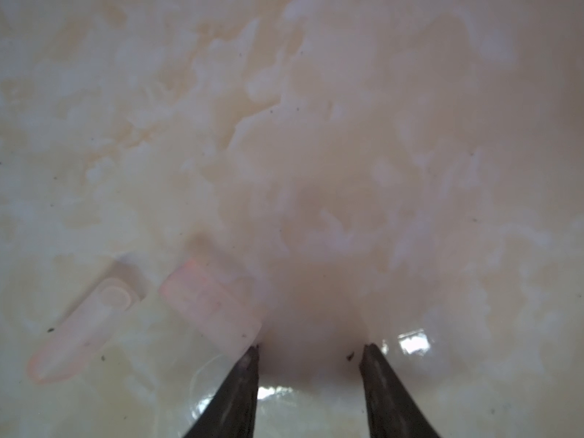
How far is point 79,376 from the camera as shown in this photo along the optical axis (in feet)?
0.347

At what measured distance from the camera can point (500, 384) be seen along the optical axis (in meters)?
0.091

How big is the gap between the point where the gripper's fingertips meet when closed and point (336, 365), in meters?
0.013

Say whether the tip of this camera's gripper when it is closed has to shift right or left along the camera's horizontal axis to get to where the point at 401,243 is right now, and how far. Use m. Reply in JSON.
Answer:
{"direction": "right", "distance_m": 0.036}

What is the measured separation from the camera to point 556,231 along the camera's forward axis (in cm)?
8.5

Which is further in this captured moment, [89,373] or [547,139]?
[89,373]

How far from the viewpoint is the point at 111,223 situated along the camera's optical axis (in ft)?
0.328

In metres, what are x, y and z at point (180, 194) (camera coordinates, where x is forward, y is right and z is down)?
(0.097, -0.042, -0.009)

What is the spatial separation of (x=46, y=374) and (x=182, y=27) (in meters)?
0.137

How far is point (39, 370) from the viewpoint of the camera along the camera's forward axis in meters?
0.107

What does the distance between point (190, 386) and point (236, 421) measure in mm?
45

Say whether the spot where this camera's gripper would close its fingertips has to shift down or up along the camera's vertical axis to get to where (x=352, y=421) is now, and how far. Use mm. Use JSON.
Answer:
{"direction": "down", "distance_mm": 26}

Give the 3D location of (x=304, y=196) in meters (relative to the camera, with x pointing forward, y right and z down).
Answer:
(0.093, 0.005, -0.008)

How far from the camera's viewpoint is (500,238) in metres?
0.087

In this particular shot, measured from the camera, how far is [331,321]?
0.313 feet

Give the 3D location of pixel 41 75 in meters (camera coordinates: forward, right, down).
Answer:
(0.098, -0.091, -0.049)

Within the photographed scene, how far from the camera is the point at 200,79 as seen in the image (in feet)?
0.305

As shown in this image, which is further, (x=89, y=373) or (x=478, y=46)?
(x=89, y=373)

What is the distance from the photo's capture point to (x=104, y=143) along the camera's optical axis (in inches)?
3.85

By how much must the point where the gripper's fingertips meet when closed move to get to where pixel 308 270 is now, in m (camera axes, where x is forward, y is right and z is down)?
(0.001, 0.000, -0.032)

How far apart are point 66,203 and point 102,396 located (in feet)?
0.244

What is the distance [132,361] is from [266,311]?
58 mm

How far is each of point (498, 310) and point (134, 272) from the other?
5.63 inches

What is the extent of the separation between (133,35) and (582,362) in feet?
0.682
